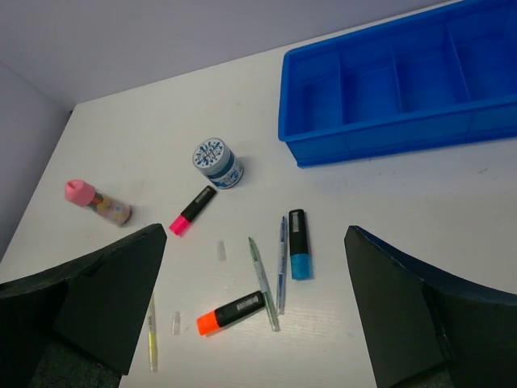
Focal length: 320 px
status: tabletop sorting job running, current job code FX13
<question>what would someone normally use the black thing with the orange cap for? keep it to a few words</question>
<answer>highlighting or marking text</answer>
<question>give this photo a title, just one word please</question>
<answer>stationery</answer>
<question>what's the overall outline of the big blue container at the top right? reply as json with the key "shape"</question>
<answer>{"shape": "rectangular"}</answer>
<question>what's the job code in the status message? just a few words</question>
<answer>job code FX13</answer>
<question>What distance lies between the markers seen at (231, 312) and the tips of the gripper?</question>
<answer>The gap is 13.1 in.</answer>
